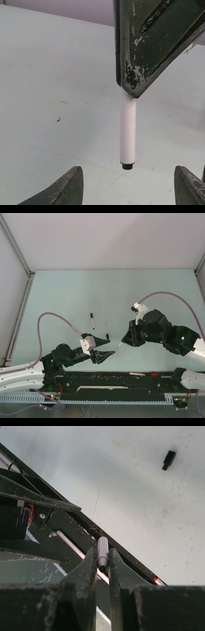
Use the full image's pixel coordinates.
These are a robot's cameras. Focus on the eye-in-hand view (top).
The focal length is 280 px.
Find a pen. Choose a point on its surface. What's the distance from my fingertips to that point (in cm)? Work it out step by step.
Where the fingertips would meet: pixel (129, 172), depth ≈ 14.9 cm
Pen: pixel (128, 129), depth ≈ 17.0 cm
Ahead = object depth - fingertip depth = 17.0 - 14.9 = 2.1 cm
Right of the fingertips ≈ -0.1 cm
Down from the fingertips ≈ -2.3 cm
Distance = sqrt(ahead^2 + right^2 + down^2) = sqrt(2.1^2 + (-0.1)^2 + (-2.3)^2) = 3.1 cm
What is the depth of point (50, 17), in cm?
75.3
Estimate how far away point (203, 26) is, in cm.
15.3
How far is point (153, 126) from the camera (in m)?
0.47
